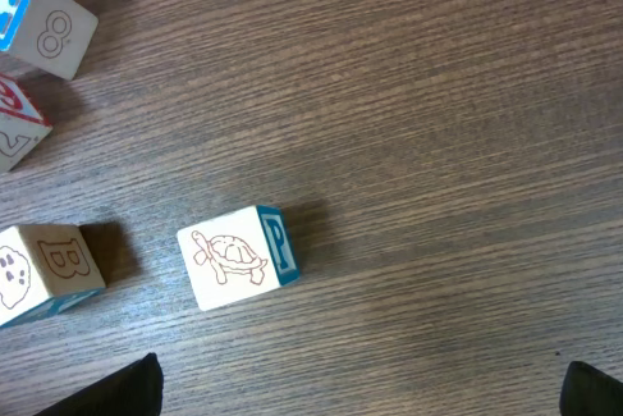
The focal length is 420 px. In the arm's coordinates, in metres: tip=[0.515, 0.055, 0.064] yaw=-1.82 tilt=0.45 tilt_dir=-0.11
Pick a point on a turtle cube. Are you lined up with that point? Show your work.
Turtle cube: at (236, 245)
Where the gripper would land: (375, 319)
Offset right in the picture ≈ -0.046 m
Offset up in the picture ≈ 0.030 m
Picture right, in the arm's axes = (cos(yaw), sin(yaw)) = (cos(-1.82), sin(-1.82)) = (-0.247, -0.969)
Picture up, in the arm's axes = (-sin(yaw), cos(yaw)) = (0.969, -0.247)
Move = offset right × picture right + offset up × picture up = -0.046 × (-0.247, -0.969) + 0.030 × (0.969, -0.247) = (0.040, 0.037) m
New position = tip + move = (0.515, 0.055) + (0.040, 0.037) = (0.555, 0.092) m
Distance to move = √(0.040² + 0.037²) = 0.054 m
Lined up (within 0.02 m)? 0.054 ≥ 0.02, so no
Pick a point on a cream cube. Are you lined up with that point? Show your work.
Cream cube: at (3, 127)
Where the gripper would land: (375, 319)
Offset right in the picture ≈ -0.146 m
Offset up in the picture ≈ 0.075 m
Picture right, in the arm's axes = (cos(yaw), sin(yaw)) = (cos(-1.82), sin(-1.82)) = (-0.247, -0.969)
Picture up, in the arm's axes = (-sin(yaw), cos(yaw)) = (0.969, -0.247)
Move = offset right × picture right + offset up × picture up = -0.146 × (-0.247, -0.969) + 0.075 × (0.969, -0.247) = (0.109, 0.123) m
New position = tip + move = (0.515, 0.055) + (0.109, 0.123) = (0.624, 0.178) m
Distance to move = √(0.109² + 0.123²) = 0.164 m
Lined up (within 0.02 m)? 0.164 ≥ 0.02, so no
